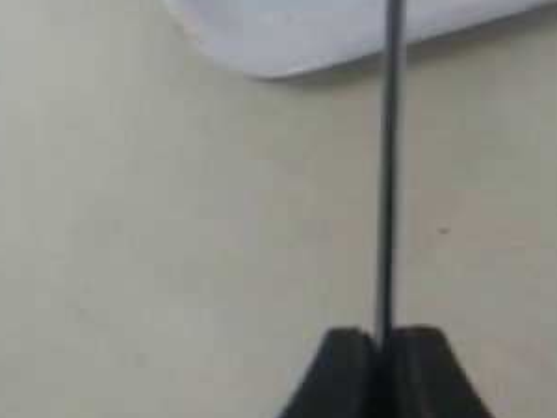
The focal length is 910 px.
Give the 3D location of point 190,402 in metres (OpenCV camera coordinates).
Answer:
(-0.023, 0.051, 0.250)

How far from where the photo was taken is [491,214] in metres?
0.228

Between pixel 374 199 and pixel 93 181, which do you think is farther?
pixel 93 181

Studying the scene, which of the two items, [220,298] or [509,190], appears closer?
[509,190]

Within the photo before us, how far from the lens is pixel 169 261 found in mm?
252

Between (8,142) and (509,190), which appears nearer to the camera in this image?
(509,190)

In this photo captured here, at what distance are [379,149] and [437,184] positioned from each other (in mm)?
18

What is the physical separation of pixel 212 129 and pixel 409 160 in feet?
0.177

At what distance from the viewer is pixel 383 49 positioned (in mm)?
230

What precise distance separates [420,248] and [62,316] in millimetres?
100

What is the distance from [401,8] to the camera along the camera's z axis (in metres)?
0.228

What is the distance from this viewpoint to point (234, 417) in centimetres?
24.7

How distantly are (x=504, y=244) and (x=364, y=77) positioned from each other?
0.056 meters

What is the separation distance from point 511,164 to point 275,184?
0.204ft

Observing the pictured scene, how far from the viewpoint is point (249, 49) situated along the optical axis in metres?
0.238

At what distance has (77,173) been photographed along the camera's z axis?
0.258 meters

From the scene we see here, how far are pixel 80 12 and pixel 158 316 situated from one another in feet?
0.282

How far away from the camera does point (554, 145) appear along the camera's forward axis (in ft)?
0.733

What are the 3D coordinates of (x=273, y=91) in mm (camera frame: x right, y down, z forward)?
(-1, -31, 243)

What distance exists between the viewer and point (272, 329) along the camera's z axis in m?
0.244

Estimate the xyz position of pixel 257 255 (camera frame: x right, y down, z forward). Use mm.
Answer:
(-5, 12, 245)
